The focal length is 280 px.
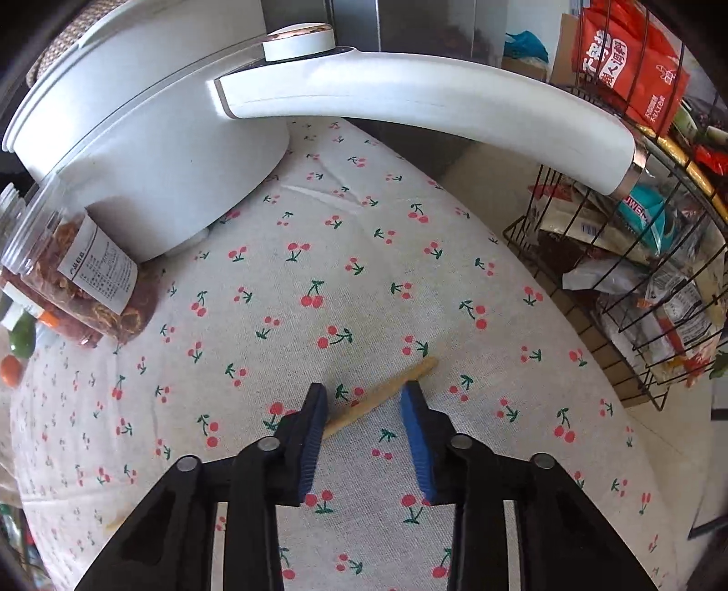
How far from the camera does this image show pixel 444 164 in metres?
0.60

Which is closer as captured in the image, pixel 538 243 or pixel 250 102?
pixel 250 102

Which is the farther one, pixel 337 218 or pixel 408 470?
pixel 337 218

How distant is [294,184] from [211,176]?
0.226 ft

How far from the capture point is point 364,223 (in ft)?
0.56

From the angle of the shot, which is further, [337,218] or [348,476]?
[337,218]

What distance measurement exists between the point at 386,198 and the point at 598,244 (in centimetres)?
21.1

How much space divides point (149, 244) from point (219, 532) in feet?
0.59

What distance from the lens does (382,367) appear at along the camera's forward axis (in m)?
0.13

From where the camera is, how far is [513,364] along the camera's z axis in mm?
124

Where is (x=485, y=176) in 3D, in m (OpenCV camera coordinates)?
(0.311, -0.377, 0.619)

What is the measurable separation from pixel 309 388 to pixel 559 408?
12.1 cm

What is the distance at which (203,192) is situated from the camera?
0.14 meters

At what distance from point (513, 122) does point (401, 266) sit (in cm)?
9.8

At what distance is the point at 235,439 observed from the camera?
0.382 feet

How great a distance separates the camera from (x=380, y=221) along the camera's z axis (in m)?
0.17

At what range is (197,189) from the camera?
13.9 cm

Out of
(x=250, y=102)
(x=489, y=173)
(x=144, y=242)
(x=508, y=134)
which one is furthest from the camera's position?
(x=489, y=173)

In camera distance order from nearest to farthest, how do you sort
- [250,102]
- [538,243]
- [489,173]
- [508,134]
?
[508,134] → [250,102] → [538,243] → [489,173]

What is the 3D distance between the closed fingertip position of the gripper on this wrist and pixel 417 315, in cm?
4.7

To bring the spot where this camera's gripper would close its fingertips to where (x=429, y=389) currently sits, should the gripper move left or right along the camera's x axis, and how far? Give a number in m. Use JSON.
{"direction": "right", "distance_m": 0.027}

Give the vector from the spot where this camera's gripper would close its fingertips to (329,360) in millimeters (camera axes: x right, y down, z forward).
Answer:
(-19, -17, 3)

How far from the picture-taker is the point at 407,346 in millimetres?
133

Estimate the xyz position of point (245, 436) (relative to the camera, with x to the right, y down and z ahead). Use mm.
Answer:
(-58, 56, 117)

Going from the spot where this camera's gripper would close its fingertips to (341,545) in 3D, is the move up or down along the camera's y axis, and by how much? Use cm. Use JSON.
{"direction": "down", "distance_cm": 6.3}

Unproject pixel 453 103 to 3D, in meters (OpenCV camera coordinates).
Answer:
(0.033, -0.081, 0.078)

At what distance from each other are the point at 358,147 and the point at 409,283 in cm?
14.7
